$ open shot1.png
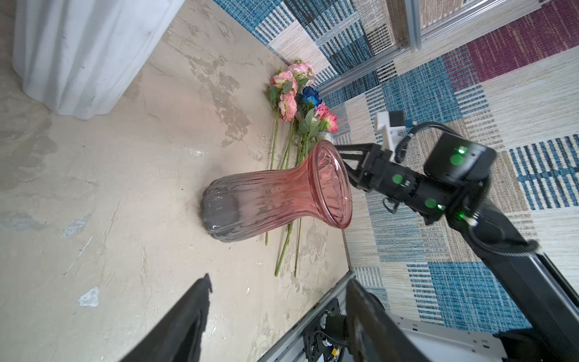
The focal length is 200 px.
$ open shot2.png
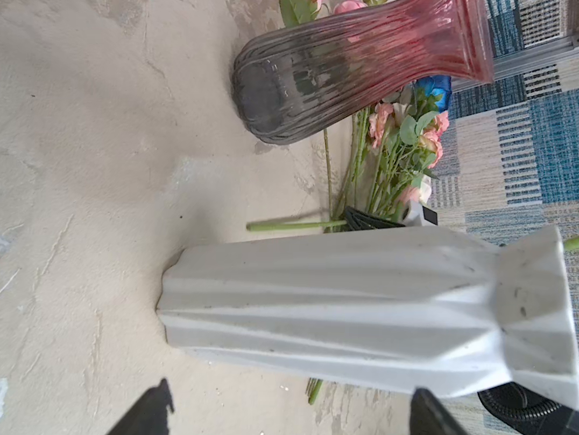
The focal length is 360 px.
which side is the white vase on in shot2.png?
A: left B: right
B
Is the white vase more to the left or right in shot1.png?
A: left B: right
A
